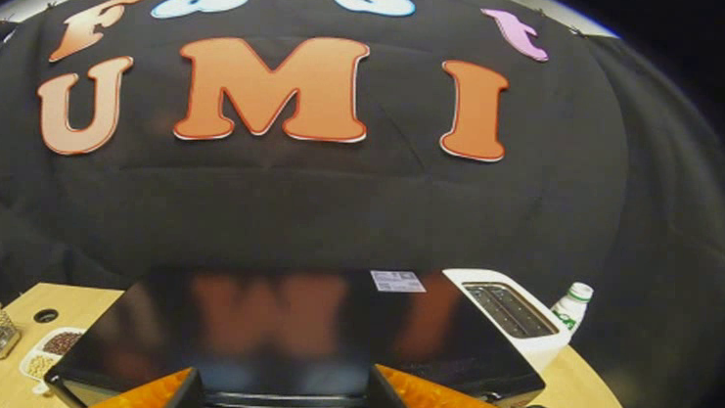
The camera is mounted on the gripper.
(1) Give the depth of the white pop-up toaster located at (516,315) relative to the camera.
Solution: about 387 mm
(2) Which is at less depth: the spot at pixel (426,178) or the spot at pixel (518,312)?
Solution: the spot at pixel (518,312)
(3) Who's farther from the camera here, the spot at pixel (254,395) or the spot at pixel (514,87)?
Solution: the spot at pixel (514,87)
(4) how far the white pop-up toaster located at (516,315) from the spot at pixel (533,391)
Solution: about 229 mm
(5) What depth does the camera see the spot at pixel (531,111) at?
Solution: about 715 mm
